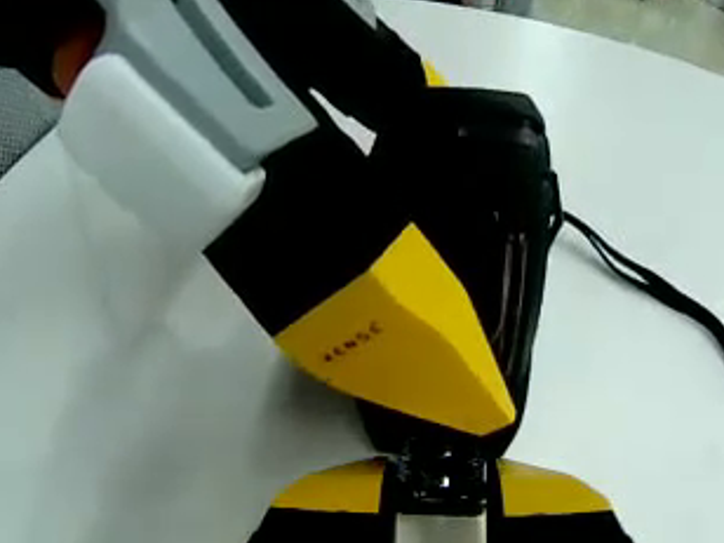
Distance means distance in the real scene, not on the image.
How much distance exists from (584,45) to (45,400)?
0.461 meters

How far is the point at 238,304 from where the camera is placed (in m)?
0.179

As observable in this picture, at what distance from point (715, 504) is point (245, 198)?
170mm

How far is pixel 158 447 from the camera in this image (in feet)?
0.461

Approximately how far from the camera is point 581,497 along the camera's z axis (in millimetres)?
84

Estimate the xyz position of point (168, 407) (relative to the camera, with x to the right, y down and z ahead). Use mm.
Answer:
(-64, 45, 150)

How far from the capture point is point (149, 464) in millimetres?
137

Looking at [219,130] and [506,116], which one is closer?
[219,130]

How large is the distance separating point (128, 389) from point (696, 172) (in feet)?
1.052

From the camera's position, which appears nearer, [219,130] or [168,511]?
[219,130]

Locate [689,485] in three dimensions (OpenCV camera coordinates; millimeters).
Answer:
(106, 76, 129)

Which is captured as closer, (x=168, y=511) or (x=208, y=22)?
(x=208, y=22)

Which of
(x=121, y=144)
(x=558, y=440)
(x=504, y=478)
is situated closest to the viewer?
(x=121, y=144)

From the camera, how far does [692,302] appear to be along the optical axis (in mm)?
176

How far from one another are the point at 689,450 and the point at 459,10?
41.3 cm

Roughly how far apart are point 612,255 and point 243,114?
0.177 meters

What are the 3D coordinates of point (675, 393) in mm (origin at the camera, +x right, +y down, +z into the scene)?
(114, 49, 154)

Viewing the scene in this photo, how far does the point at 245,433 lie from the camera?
5.76 inches

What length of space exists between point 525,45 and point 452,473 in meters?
0.357

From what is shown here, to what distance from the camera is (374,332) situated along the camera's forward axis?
84 millimetres

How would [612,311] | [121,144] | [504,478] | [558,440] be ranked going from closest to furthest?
[121,144]
[504,478]
[558,440]
[612,311]

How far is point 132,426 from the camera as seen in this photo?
0.144 metres

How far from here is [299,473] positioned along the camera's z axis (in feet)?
0.454
